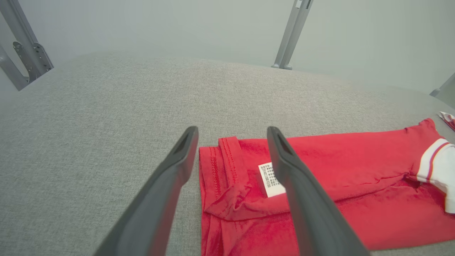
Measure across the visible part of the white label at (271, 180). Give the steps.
Real size ≈ 3.2 cm
Endpoints: (267, 163), (276, 194)
Apparent size = √((276 − 267)² + (194 − 163)²) = 32 px
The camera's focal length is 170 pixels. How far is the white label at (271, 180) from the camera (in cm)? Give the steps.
Distance = focal length × real size / apparent size = 170 × 3.2 / 32 = 17.0 cm
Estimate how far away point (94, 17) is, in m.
0.545
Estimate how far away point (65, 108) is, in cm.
23.2
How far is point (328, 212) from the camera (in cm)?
6.1
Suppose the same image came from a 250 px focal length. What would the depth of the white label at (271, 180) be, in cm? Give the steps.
Distance = focal length × real size / apparent size = 250 × 3.2 / 32 = 25.0 cm
